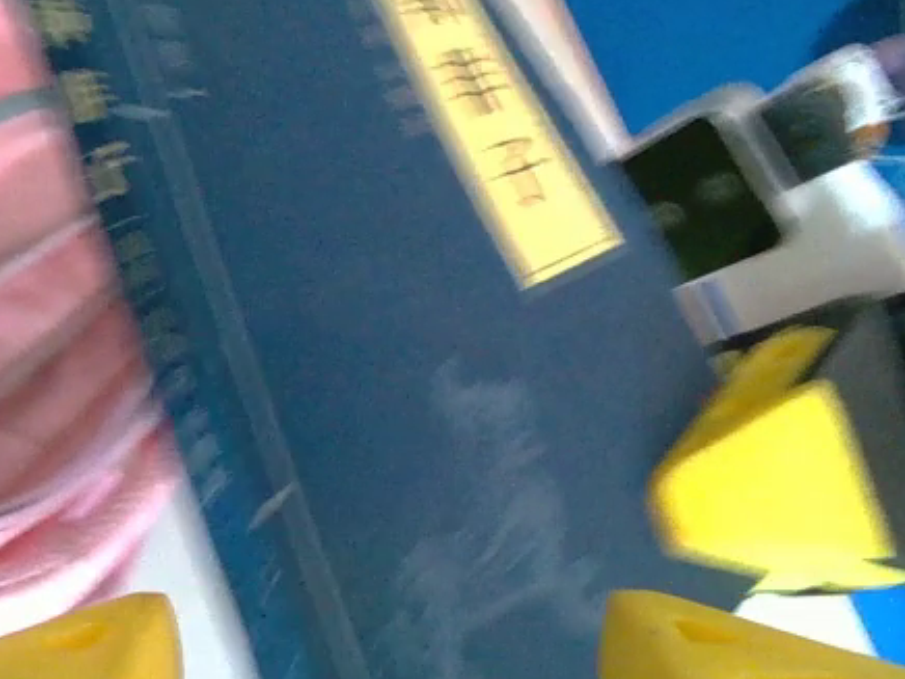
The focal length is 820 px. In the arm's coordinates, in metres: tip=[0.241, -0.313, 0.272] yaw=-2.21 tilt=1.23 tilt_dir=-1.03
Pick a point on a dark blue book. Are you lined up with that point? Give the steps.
Dark blue book: at (430, 368)
Where the gripper would land, going straight down: (301, 657)
Gap right in the image ~ 0.018 m
Gap up in the image ~ 0.047 m
Image right, in the arm's axes = (cos(yaw), sin(yaw)) = (cos(-2.21), sin(-2.21)) = (-0.597, -0.803)
Image up, in the arm's axes = (-sin(yaw), cos(yaw)) = (0.803, -0.597)
Move = gap right * image right + gap up * image up = 0.018 * (-0.597, -0.803) + 0.047 * (0.803, -0.597) = (0.027, -0.043) m
Target = tip + move = (0.241, -0.313) + (0.027, -0.043) = (0.268, -0.356) m
Distance to move = sqrt(0.027**2 + (-0.043)**2) = 0.051 m
Lined up (within 0.02 m)? 0.051 >= 0.02, so no
